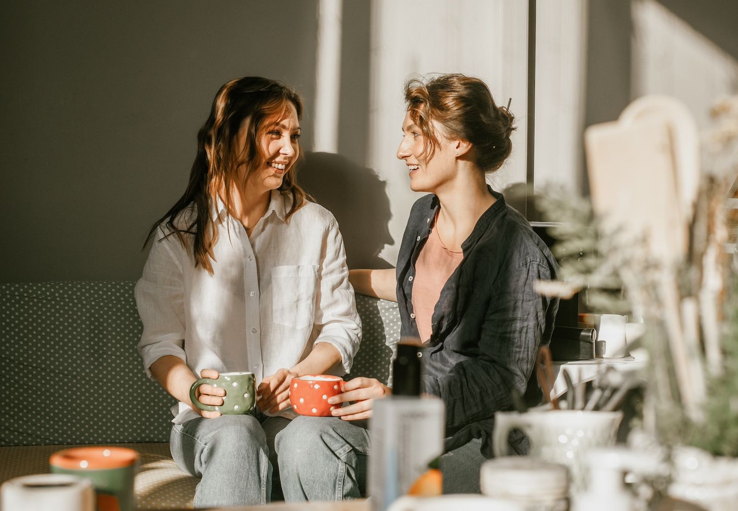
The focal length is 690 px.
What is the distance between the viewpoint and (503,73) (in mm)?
2176

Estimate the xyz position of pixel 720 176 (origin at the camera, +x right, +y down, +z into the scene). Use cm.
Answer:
(32, -7, 64)

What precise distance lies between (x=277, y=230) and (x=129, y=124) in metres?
0.62

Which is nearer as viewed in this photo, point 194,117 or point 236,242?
point 236,242

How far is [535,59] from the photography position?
87.1 inches

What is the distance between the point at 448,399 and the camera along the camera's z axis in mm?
1449

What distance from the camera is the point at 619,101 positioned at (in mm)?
2318

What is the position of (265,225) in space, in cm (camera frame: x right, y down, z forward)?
(-27, -8, 179)

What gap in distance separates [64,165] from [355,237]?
2.90 ft

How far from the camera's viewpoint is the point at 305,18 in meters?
2.12

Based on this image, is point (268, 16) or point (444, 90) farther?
point (268, 16)

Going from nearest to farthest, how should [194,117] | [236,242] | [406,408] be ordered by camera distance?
[406,408]
[236,242]
[194,117]

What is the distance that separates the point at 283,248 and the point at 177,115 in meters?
0.60

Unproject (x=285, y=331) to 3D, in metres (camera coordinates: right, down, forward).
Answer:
(-0.21, 0.19, 1.74)

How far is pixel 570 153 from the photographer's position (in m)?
2.25

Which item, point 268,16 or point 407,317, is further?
point 268,16

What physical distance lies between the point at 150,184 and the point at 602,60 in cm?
150

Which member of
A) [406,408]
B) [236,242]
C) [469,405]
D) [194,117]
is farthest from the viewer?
[194,117]

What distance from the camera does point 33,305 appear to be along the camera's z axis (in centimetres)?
185

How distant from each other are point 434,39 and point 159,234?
107 centimetres

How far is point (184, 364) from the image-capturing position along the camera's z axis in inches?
61.8

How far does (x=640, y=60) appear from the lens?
2.33 meters

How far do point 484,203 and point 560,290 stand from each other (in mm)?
1085
